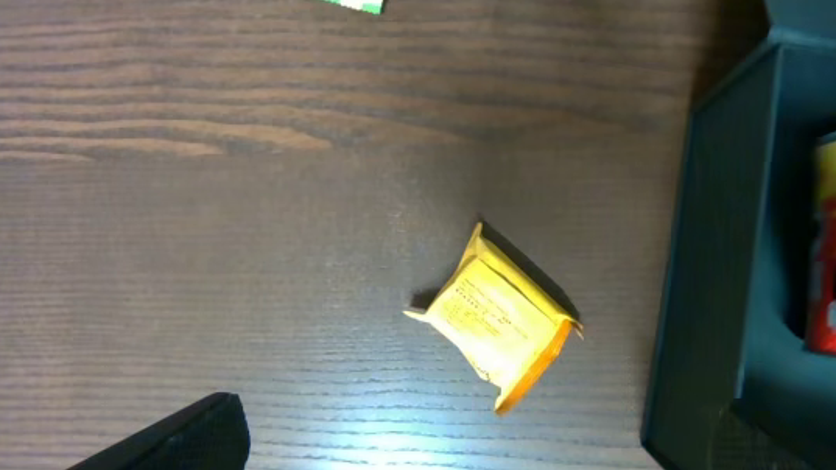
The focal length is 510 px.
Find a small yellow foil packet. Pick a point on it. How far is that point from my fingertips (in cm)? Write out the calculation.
Where the fingertips would meet: pixel (470, 422), depth ≈ 9.5 cm
Small yellow foil packet: pixel (494, 313), depth ≈ 24.1 cm
Forward = object depth − fingertip depth = 24.1 − 9.5 = 14.6 cm
Right of the fingertips ≈ 1.0 cm
Down from the fingertips ≈ 0.0 cm
Total distance = √(forward² + right² + down²) = √(14.6² + 1.0² + 0.0²) = 14.6 cm
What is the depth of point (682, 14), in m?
0.279
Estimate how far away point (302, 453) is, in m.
0.264
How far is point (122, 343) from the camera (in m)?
0.271
